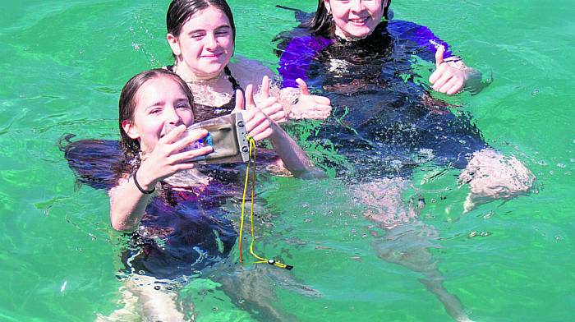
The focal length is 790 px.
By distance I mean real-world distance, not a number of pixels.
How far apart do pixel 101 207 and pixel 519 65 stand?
3.50 metres

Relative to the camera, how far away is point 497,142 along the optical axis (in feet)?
16.9

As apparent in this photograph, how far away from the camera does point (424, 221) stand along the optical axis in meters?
4.43

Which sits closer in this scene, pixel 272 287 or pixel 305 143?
pixel 272 287

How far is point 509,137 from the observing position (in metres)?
5.29

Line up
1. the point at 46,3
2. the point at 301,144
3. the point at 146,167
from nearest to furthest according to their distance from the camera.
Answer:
1. the point at 146,167
2. the point at 301,144
3. the point at 46,3

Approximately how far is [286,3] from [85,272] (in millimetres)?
3941

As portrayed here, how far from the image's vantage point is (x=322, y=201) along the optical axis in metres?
4.48

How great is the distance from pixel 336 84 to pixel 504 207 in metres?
1.36

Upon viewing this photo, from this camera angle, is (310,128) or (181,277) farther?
(310,128)

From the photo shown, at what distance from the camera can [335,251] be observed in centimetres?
425

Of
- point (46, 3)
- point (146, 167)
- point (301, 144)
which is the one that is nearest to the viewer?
point (146, 167)

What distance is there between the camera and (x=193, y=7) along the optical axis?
471cm

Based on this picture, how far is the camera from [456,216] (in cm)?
446

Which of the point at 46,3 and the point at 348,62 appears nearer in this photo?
the point at 348,62

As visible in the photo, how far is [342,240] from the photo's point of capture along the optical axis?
430 centimetres

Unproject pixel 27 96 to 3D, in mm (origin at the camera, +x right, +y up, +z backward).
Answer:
(-1896, 470, -5746)

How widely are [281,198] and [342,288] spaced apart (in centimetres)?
71

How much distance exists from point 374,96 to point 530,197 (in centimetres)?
115

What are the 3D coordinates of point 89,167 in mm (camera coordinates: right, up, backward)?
(-1060, -37, -4227)

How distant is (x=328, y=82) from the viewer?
5.19 meters

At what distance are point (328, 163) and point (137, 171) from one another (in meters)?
1.50

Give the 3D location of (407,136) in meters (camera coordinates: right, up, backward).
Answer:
(0.73, 0.15, -4.80)
